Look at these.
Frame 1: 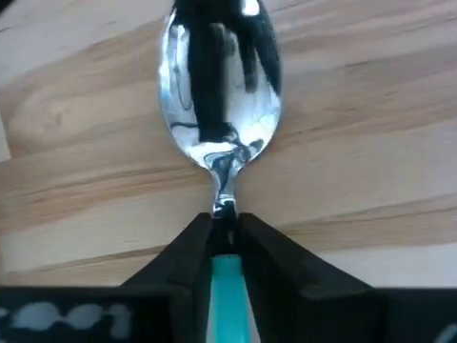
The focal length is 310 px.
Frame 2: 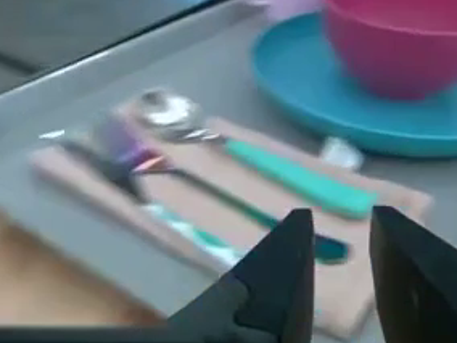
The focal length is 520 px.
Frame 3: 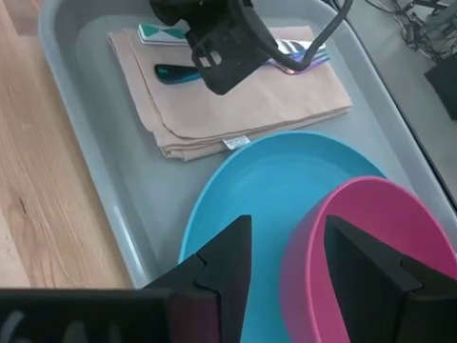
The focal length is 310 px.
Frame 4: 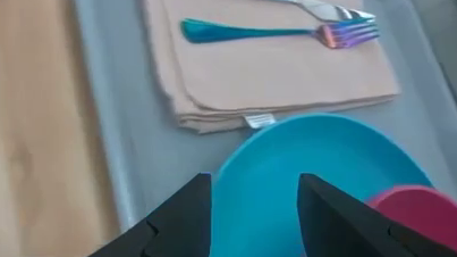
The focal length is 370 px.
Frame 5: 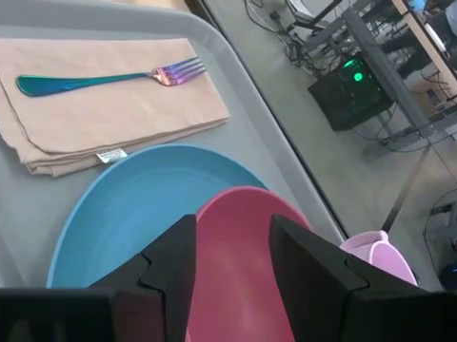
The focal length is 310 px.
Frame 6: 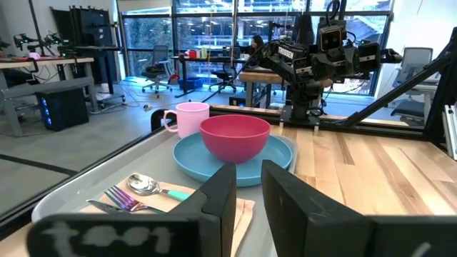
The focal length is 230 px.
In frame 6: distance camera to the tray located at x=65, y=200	36.4cm
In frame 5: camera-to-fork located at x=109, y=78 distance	28.1cm
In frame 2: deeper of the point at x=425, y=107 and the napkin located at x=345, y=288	The point at x=425, y=107
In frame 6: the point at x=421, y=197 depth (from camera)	40.1cm
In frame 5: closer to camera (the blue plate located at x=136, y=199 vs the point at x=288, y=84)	The blue plate located at x=136, y=199
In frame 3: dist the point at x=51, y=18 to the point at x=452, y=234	43.9cm
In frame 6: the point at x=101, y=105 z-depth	396.9cm
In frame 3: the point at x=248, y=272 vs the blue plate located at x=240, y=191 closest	The point at x=248, y=272
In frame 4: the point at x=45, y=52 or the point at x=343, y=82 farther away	The point at x=343, y=82
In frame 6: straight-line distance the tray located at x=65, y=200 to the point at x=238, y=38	407.6cm
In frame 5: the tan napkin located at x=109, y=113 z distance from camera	26.4cm
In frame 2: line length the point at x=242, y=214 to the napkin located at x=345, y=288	8.2cm
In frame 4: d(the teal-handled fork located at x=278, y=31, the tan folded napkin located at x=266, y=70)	4.6cm
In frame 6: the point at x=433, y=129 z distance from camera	65.7cm
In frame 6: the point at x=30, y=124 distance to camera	317.6cm
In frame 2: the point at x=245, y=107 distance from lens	44.0cm
